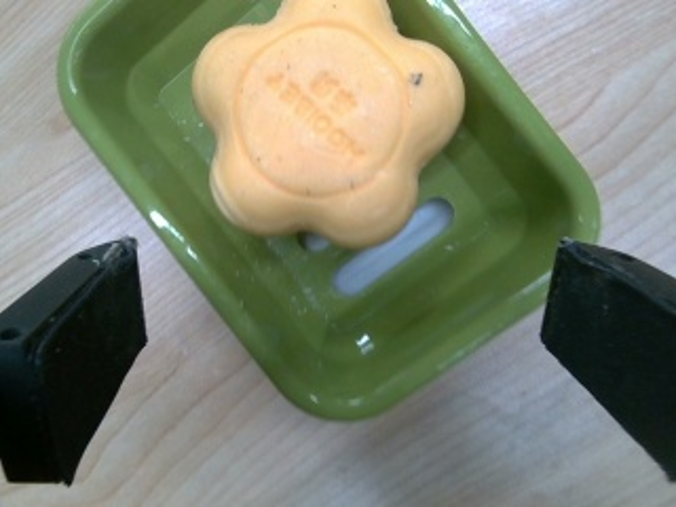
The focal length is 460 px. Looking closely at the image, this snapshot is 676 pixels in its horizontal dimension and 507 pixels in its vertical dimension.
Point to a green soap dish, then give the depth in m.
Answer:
(524, 180), 0.124 m

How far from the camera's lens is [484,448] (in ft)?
0.51

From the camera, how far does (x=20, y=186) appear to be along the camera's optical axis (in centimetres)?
15.1

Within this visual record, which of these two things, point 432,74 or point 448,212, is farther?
point 448,212

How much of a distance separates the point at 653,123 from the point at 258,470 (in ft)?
0.55

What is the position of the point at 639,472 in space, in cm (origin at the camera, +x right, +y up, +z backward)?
(9.5, -7.0, -15.5)

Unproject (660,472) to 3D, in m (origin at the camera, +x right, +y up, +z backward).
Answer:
(0.102, -0.070, -0.155)

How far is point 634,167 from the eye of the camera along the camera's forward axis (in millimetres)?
143

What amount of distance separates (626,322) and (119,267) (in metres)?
0.09

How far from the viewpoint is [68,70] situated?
104 millimetres

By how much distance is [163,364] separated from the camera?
0.16 metres

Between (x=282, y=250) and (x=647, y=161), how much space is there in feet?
0.37

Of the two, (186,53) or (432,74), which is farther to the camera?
(186,53)

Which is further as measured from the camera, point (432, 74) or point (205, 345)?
point (205, 345)

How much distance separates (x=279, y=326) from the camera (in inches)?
5.03

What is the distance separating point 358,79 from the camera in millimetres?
98

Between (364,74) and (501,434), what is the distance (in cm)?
12.2

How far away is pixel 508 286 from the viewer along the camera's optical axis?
0.396 feet
